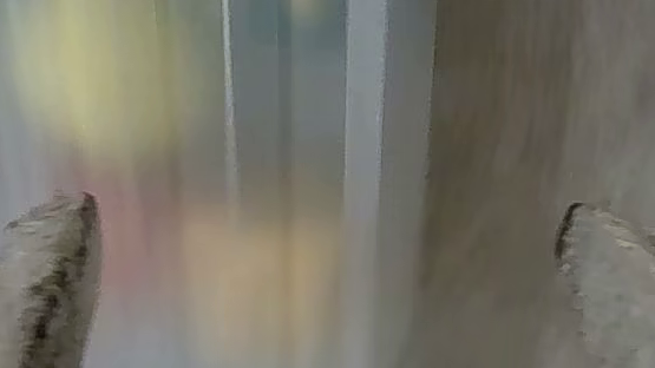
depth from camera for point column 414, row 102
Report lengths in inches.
Depth: 10.4 in.
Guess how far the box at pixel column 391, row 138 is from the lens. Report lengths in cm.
Estimated at 27.1 cm.
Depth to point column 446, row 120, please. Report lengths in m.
Point column 446, row 120 sits about 0.263 m away.
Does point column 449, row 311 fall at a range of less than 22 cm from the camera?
nope
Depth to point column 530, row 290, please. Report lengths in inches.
The depth is 10.7 in.
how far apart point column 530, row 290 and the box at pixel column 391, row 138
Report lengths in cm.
Around 7.3 cm.
